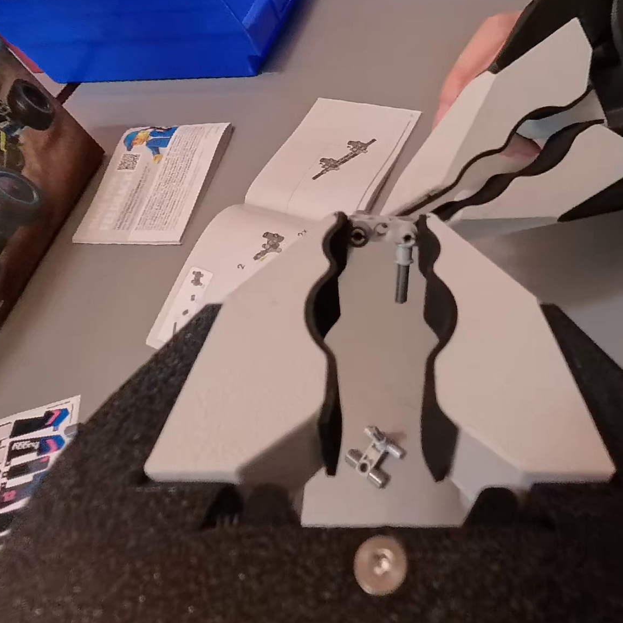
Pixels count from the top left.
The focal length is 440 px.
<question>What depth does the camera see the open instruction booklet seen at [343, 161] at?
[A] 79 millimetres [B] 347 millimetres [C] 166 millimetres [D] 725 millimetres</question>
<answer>[B]</answer>
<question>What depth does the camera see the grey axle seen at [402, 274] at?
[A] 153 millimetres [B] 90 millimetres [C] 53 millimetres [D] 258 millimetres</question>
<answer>[A]</answer>
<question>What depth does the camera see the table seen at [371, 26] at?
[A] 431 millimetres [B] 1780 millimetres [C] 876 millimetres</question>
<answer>[A]</answer>
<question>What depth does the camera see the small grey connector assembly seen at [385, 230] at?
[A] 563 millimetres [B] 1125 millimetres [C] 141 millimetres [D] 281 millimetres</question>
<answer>[C]</answer>
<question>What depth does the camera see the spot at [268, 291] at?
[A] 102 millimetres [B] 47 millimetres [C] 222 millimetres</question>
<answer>[A]</answer>
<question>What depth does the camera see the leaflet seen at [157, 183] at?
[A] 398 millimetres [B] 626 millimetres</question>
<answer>[A]</answer>
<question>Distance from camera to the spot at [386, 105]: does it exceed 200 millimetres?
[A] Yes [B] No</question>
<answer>[A]</answer>
